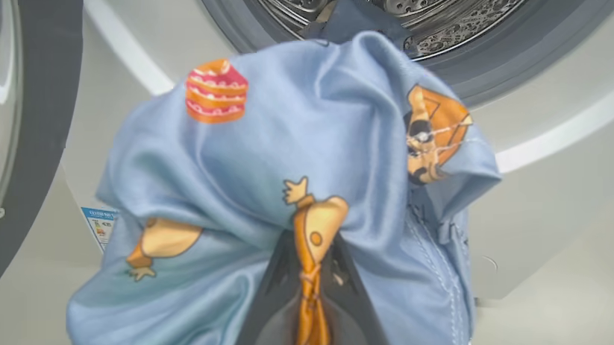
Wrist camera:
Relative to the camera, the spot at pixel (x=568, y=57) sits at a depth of 29.8 centimetres.
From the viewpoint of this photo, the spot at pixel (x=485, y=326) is 54.8 centimetres away.
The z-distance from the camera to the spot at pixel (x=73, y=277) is 45.4 centimetres.
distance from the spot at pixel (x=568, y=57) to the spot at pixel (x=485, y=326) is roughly 42.2 centimetres
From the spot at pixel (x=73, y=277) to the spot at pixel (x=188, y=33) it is 36.0 centimetres.
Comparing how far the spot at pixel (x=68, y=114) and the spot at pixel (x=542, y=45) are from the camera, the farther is the spot at pixel (x=542, y=45).
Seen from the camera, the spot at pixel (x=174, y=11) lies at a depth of 27.8 centimetres.
